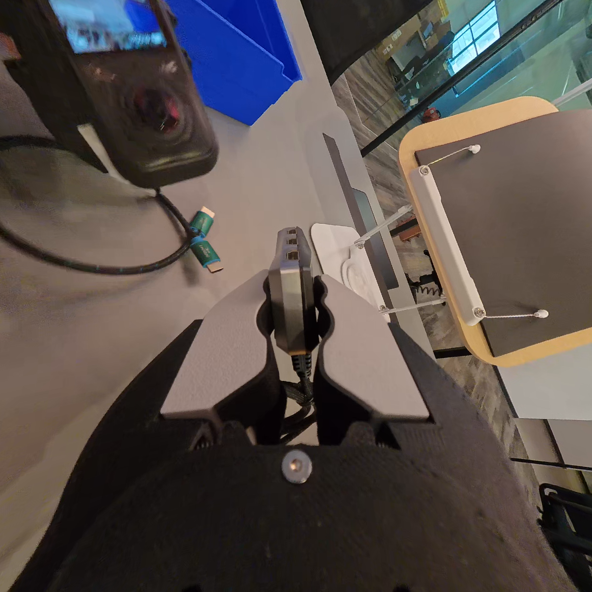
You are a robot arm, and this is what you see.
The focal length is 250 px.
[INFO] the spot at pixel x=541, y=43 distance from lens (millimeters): 3752
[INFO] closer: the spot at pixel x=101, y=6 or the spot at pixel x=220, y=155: spot at pixel x=101, y=6
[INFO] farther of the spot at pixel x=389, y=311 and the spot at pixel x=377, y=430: spot at pixel x=389, y=311
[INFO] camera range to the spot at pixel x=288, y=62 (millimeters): 335
